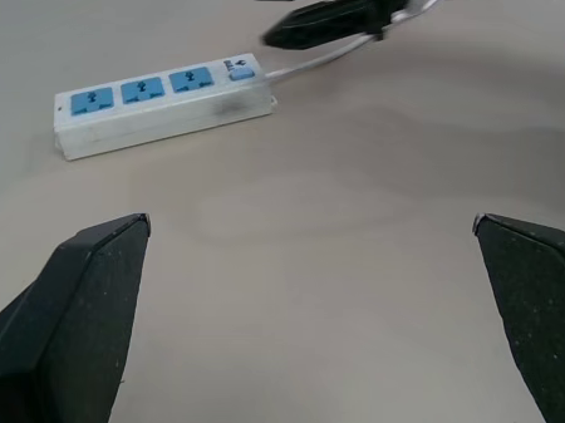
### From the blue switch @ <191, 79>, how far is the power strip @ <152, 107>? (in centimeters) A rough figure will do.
Estimated: 4 centimeters.

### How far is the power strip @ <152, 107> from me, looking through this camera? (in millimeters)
The power strip @ <152, 107> sits about 384 millimeters away.

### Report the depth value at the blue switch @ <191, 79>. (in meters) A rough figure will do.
I'd say 0.41 meters.

